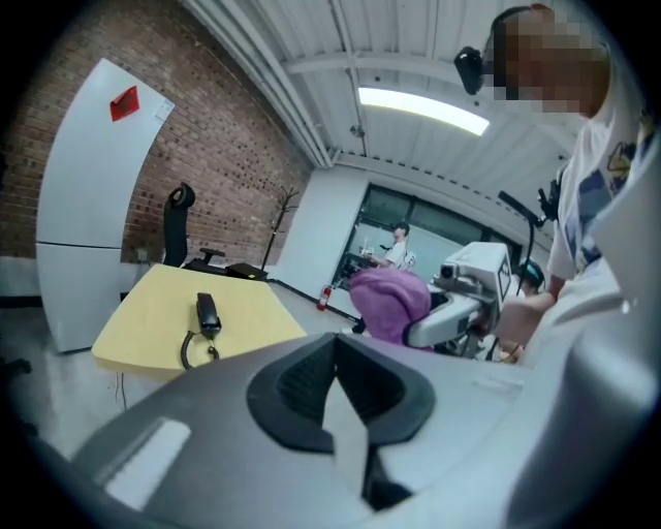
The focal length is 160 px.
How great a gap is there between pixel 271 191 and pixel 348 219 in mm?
1362

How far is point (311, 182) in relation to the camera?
2843 mm

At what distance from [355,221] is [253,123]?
2.216m

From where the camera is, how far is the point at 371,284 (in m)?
0.155

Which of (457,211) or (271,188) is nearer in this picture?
(271,188)

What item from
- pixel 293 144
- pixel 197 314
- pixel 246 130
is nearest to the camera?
pixel 197 314

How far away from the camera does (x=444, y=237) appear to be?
252.5 centimetres

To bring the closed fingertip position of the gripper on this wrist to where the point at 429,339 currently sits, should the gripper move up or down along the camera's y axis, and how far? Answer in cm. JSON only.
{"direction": "down", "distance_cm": 2.4}

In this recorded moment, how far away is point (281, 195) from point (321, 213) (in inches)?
31.37

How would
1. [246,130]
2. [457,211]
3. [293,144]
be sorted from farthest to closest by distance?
[457,211] > [293,144] > [246,130]

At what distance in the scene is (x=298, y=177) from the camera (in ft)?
8.311

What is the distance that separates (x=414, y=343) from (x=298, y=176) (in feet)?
9.618

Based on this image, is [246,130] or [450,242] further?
[450,242]

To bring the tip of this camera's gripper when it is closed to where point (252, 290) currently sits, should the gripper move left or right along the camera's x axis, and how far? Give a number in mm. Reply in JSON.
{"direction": "left", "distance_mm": 398}

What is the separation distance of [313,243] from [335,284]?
0.873 metres

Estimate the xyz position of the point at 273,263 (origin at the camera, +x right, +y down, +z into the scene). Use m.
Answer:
(-1.140, 0.102, 2.884)

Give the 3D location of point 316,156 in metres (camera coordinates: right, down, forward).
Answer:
(-0.262, -1.710, 2.316)

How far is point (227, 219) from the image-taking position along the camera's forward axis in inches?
63.70

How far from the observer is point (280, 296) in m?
2.501

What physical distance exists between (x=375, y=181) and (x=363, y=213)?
646mm

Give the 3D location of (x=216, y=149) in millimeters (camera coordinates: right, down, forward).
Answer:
(-1136, -1075, 1121)

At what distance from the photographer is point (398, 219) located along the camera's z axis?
8.908ft

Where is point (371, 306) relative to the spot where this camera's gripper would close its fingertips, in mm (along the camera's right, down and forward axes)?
(31, -6, 38)

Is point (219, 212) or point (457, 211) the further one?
point (457, 211)

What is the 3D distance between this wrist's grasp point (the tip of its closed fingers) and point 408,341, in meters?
0.072

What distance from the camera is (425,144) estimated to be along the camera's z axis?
5.331 ft

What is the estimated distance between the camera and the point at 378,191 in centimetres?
279.4
